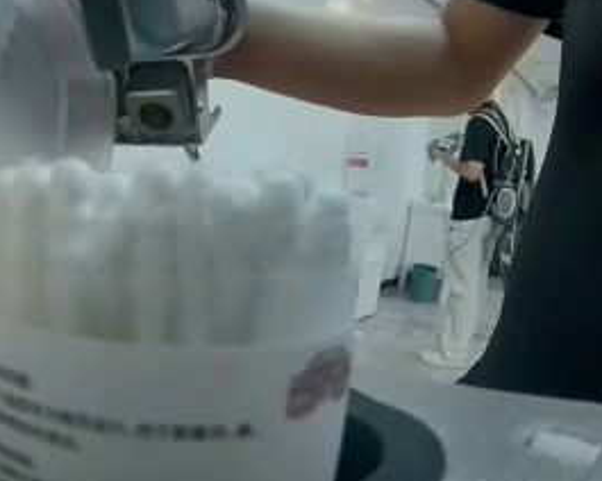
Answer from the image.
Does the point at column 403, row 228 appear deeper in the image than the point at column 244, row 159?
yes
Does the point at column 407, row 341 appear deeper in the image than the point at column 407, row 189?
no
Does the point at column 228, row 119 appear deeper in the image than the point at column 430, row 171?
no
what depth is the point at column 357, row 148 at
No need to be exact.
about 2.6 m
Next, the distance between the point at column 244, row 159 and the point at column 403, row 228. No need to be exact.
about 1.9 m
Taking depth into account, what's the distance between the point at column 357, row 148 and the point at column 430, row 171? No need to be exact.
about 1.2 m
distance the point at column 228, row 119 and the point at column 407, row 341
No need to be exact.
about 1.8 m
